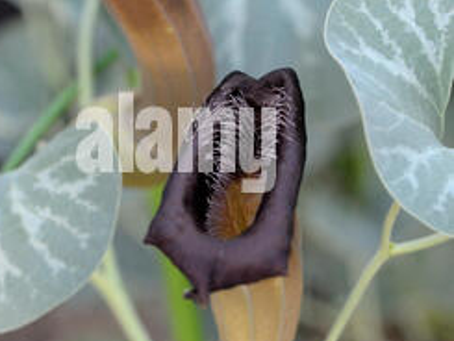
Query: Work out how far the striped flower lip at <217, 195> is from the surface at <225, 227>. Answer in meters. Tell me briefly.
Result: Looks like 0.004m.
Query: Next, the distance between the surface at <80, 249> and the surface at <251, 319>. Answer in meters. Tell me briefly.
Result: Somewhere around 0.024m.
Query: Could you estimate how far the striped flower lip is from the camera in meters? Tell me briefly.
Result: I'd estimate 0.196m.
